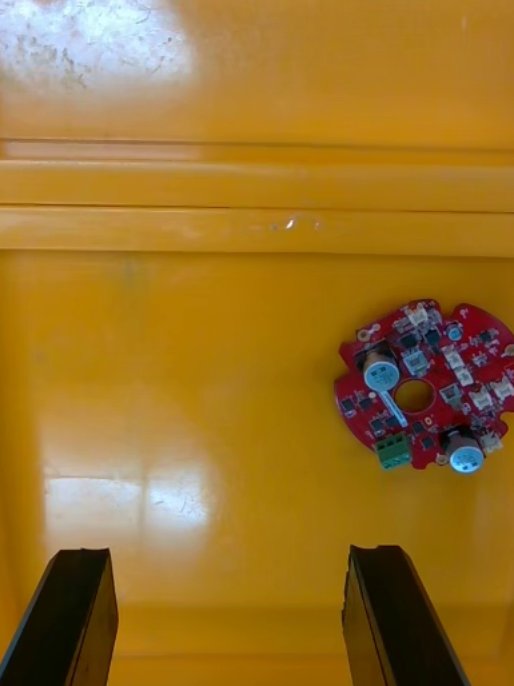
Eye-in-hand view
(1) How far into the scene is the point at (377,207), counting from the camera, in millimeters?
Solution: about 176 mm
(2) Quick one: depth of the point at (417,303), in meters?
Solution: about 0.247 m
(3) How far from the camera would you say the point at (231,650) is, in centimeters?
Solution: about 33.6 cm
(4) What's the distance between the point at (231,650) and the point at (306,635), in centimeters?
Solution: about 4.8 cm
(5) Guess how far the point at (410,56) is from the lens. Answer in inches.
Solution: about 8.6 in
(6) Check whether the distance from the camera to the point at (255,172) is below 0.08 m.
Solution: no
